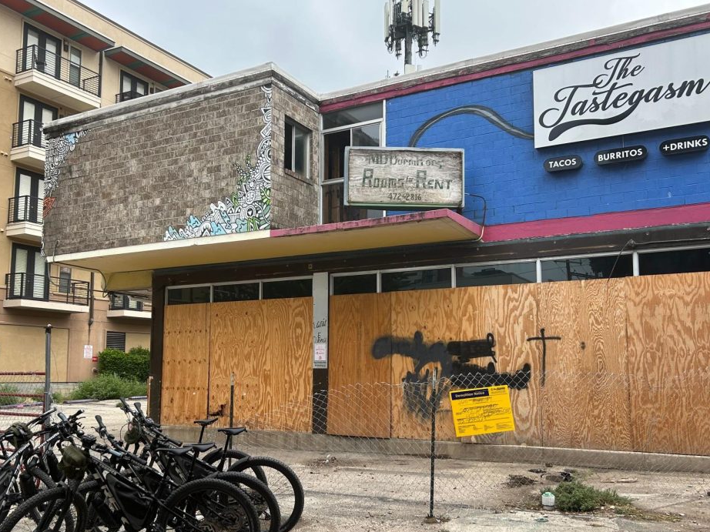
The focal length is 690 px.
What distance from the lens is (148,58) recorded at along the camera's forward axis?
123 feet

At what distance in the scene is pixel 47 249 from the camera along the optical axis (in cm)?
1497

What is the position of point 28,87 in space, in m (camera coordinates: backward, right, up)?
(-31.46, -15.00, 8.18)

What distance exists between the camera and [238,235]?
493 inches

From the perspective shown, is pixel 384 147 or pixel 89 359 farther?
pixel 89 359

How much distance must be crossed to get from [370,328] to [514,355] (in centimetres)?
275

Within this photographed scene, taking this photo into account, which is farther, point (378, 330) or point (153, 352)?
point (153, 352)

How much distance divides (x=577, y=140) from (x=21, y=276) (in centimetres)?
2717

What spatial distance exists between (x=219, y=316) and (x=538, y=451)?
23.6 feet

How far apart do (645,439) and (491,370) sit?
2540 millimetres

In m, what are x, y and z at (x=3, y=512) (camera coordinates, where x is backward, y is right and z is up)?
(-5.24, -2.77, -1.94)

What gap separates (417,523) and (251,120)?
27.9 feet

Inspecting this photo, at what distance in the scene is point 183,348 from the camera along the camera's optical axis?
15.0m

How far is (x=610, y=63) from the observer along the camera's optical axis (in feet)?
37.6

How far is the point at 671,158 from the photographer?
10.9 meters

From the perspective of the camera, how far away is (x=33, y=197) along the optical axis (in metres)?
31.7

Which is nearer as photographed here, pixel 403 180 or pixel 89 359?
pixel 403 180

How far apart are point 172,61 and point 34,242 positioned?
14.0 meters

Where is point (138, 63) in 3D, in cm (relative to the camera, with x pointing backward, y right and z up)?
(-3686, -1155, 1080)

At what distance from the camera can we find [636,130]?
36.4 feet

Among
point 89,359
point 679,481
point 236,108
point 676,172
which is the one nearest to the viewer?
point 679,481

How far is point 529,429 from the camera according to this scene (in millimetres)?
11088

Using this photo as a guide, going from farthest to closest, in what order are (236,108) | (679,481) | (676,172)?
(236,108) > (676,172) > (679,481)
